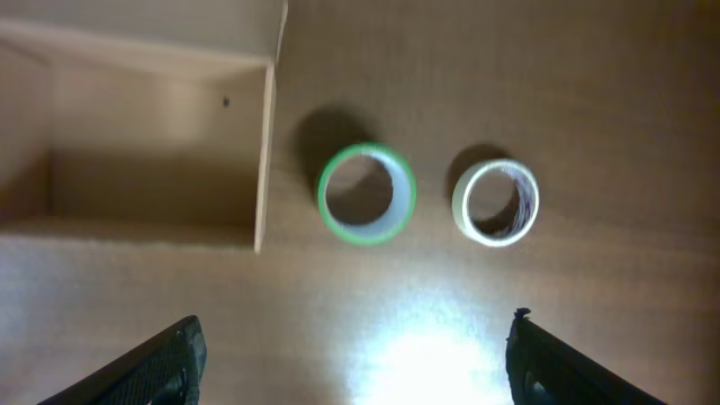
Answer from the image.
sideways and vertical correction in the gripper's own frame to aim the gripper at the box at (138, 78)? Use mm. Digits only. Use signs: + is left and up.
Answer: (195, 37)
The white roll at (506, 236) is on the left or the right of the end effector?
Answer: right
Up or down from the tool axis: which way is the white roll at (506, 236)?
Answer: down
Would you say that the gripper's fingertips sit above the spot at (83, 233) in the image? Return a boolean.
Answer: False
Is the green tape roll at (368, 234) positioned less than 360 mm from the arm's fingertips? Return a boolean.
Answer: True
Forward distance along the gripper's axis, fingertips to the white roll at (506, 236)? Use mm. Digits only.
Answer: 276
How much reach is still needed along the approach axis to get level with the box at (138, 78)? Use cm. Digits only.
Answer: 26.6
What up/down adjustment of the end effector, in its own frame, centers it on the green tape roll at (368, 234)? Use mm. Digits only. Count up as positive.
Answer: -98
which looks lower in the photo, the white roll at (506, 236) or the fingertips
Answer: The fingertips
